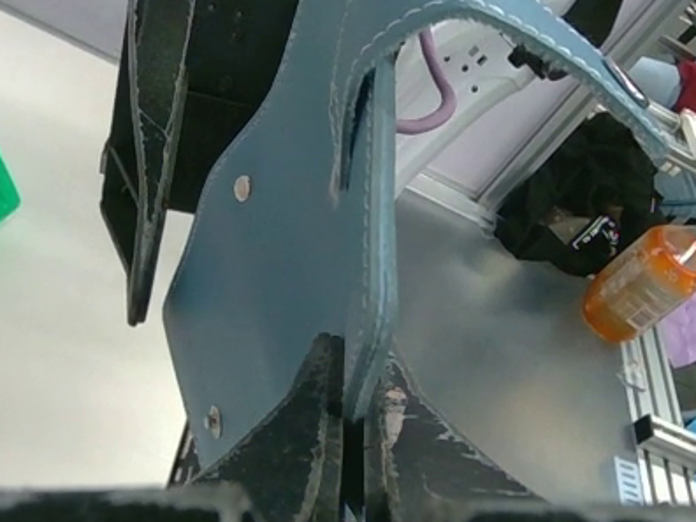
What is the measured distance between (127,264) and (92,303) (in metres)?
0.420

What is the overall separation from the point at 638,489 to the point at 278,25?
74.2 centimetres

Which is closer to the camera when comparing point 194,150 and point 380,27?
point 380,27

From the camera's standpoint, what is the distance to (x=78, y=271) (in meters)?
0.668

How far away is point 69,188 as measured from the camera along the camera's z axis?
719 mm

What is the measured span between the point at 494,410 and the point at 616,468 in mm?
163

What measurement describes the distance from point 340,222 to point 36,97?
2.346 ft

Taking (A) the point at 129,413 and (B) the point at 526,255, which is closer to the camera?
(A) the point at 129,413

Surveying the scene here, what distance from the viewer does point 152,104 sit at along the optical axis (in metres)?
0.247

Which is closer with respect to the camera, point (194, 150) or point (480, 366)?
point (194, 150)

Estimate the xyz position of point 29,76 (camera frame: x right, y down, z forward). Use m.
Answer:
(-0.327, -0.189, 0.779)

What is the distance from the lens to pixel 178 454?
2.005ft

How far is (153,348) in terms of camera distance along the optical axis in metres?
0.658

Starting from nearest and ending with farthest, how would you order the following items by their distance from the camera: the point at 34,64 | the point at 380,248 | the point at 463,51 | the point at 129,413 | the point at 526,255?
the point at 380,248 → the point at 463,51 → the point at 129,413 → the point at 34,64 → the point at 526,255

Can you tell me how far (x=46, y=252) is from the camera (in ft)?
2.183

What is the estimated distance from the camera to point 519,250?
0.981 meters

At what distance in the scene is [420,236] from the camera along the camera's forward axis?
0.927 m

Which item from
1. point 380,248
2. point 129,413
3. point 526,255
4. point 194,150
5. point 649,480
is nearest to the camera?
point 380,248

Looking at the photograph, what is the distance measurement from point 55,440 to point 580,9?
49.0cm

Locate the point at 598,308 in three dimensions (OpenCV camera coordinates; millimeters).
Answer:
(318, 60, 960)

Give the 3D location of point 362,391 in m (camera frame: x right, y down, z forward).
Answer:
(0.002, 0.018, 0.105)

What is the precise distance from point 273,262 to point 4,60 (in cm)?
71.5

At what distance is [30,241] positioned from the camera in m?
0.662
